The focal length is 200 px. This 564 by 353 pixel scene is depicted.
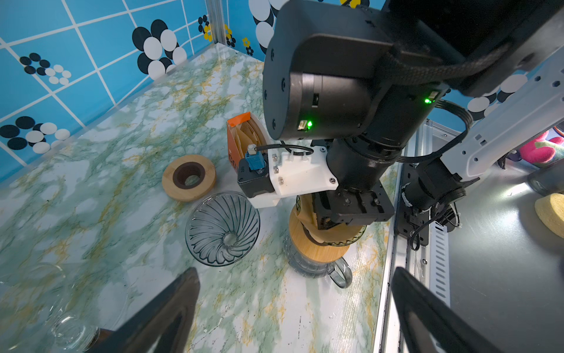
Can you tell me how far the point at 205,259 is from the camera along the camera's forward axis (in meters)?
0.28

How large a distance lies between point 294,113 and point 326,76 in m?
0.02

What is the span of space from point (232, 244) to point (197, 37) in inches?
26.37

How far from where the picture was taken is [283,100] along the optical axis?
4.13 inches

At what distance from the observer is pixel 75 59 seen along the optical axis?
423 mm

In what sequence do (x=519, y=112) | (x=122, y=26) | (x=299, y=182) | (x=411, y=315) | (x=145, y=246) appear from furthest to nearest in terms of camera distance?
(x=122, y=26) > (x=145, y=246) > (x=519, y=112) > (x=299, y=182) > (x=411, y=315)

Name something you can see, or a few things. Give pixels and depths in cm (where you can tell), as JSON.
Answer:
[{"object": "spare wooden ring", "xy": [189, 177]}, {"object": "worktop", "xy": [91, 199], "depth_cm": 37.7}, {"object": "orange filter box", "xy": [241, 137], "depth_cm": 37.8}]

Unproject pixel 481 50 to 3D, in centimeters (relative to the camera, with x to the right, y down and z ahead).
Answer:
(8.9, -5.0, 9.3)

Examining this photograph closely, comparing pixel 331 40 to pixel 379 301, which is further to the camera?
pixel 379 301

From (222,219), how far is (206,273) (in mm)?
89

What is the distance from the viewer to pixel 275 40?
0.11 meters

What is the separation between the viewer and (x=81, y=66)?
43.5 cm

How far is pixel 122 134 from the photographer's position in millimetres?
460

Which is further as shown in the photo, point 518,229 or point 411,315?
point 518,229

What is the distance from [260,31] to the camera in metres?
0.69

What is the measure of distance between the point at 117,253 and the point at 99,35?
0.45 meters

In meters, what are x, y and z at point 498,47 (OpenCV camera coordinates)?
(0.091, -0.048, 0.087)

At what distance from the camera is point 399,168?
527 millimetres
